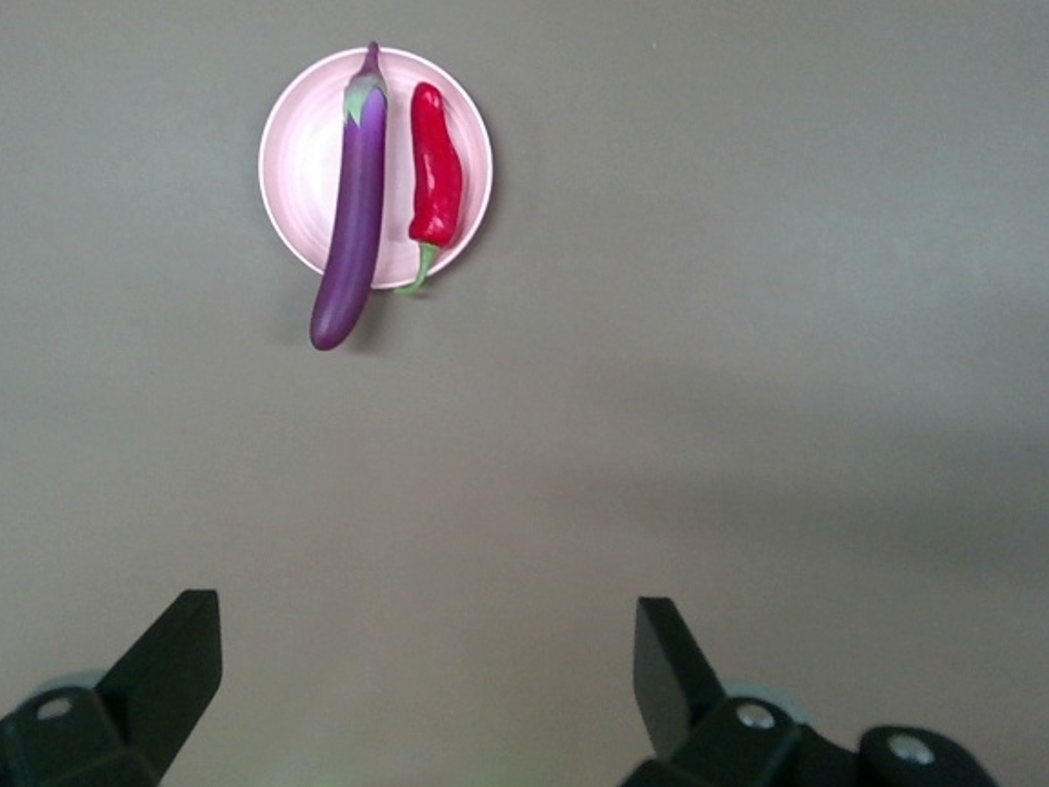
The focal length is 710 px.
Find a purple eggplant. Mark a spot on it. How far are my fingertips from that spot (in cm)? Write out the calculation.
Where the fingertips would meet: pixel (428, 637), depth ≈ 16.4 cm
Purple eggplant: pixel (344, 291), depth ≈ 56.9 cm
Forward = object depth - fingertip depth = 56.9 - 16.4 = 40.5 cm
Right of the fingertips ≈ -9.3 cm
Down from the fingertips ≈ -12.6 cm
Total distance = √(forward² + right² + down²) = √(40.5² + (-9.3)² + (-12.6)²) = 43.4 cm
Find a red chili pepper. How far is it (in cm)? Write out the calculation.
Location: (437, 162)
Edges: (428, 271), (440, 93)
Size in the image = √((440 - 428)² + (271 - 93)²) = 178 px
True size ≈ 14.6 cm
Distance = focal length · true size / size in the image = 710 · 14.6 / 178 = 58.2 cm
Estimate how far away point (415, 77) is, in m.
0.590
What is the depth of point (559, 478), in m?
0.648
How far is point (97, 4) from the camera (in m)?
0.606
